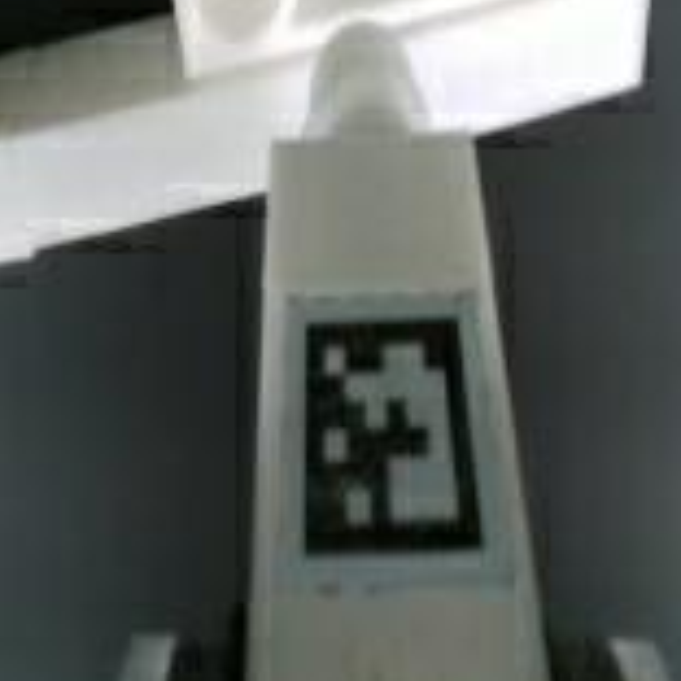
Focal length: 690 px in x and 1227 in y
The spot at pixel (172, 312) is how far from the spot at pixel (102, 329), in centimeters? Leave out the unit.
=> 2.5
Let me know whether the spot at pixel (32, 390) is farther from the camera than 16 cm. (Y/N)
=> Y
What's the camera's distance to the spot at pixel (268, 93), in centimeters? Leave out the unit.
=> 18.4
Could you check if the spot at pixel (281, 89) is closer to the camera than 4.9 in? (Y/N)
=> N
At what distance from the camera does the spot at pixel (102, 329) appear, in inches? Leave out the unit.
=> 9.6
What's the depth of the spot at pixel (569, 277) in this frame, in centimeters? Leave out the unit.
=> 25.2
